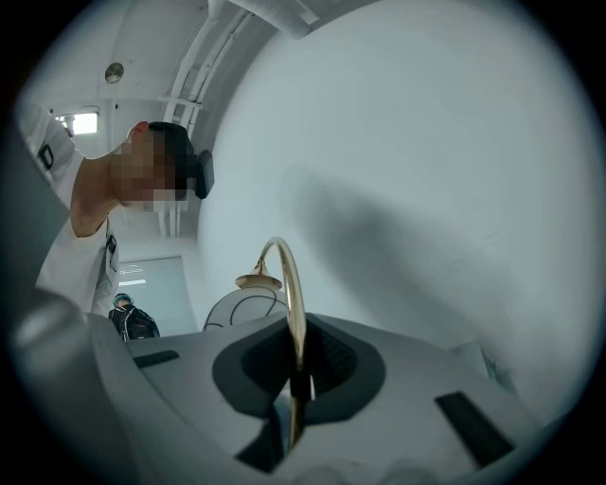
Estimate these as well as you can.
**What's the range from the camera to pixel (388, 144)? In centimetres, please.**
25.1 cm.

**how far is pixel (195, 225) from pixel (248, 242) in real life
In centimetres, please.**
239.9 cm.

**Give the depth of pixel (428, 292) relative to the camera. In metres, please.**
0.221 m.

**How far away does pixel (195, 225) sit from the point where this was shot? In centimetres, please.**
229.8 cm.

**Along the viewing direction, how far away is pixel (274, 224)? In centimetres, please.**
53.4 cm.

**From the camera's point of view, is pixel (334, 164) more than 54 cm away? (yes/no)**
No.

